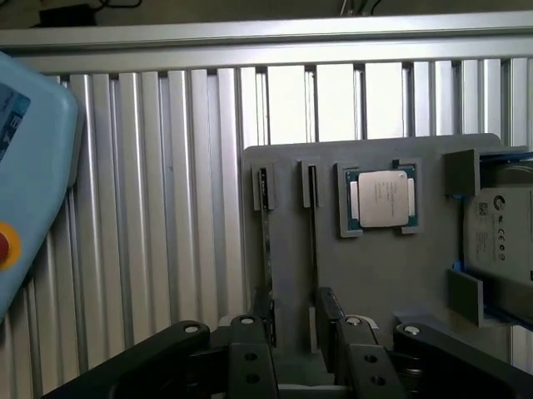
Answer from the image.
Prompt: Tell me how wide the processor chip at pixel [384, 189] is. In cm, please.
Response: I'd put it at 4.1cm.

